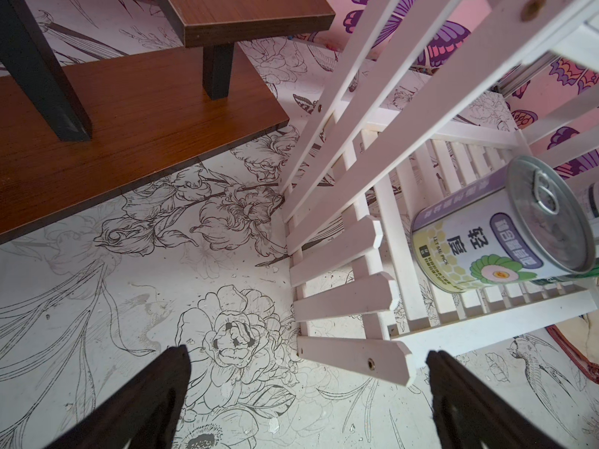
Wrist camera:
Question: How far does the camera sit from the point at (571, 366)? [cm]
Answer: 41 cm

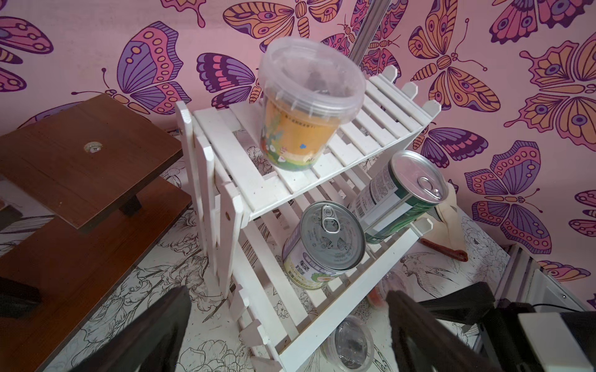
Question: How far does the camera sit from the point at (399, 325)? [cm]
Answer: 9 cm

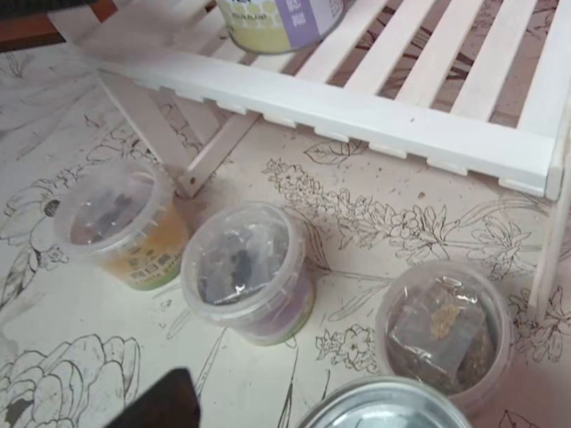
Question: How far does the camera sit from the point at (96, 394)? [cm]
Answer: 36 cm

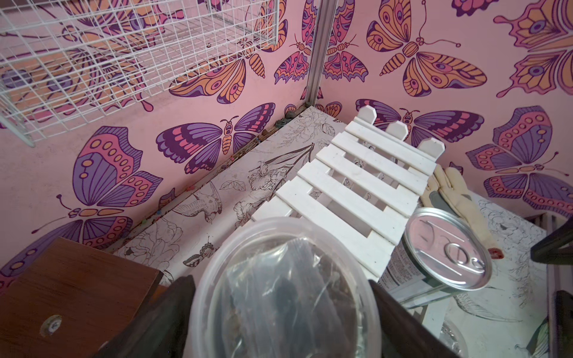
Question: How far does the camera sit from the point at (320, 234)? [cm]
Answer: 9 cm

